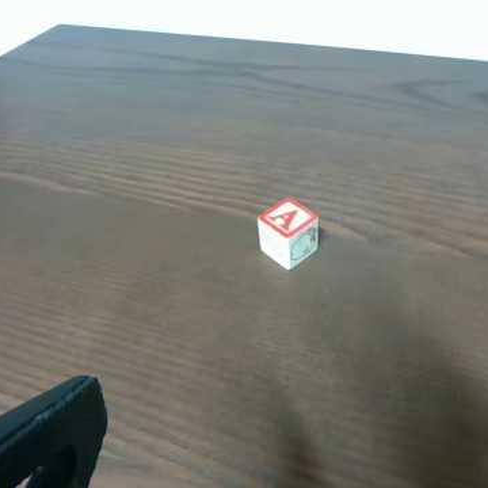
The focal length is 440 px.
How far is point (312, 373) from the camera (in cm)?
24.5
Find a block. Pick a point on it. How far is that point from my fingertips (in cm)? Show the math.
Where the fingertips would meet: pixel (298, 400), depth ~ 9.5 cm
Block: pixel (289, 221), depth ~ 28.8 cm
Forward = object depth - fingertip depth = 28.8 - 9.5 = 19.3 cm
Right of the fingertips ~ -0.8 cm
Down from the fingertips ~ -4.9 cm
Straight-line distance = sqrt(forward**2 + right**2 + down**2) = sqrt(19.3**2 + (-0.8)**2 + (-4.9)**2) = 19.9 cm
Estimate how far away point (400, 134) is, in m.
0.418
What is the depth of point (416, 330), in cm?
26.3
